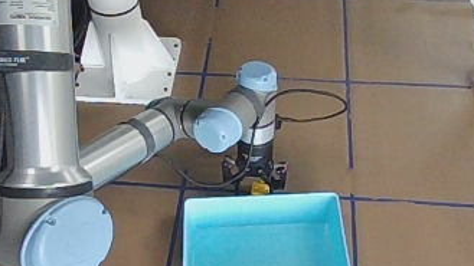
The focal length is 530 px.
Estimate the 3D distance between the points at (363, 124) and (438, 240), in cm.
37.3
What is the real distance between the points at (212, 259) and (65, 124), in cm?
55.5
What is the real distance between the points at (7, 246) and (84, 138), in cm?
73.7
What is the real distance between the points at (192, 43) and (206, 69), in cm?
12.3
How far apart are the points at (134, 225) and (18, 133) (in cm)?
58.0
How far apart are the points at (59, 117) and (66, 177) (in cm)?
7.3
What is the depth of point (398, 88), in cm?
145.3
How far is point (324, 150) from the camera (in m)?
1.327
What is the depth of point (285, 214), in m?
1.177
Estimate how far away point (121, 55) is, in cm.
137.1
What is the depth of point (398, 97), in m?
1.434
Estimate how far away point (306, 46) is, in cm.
155.8
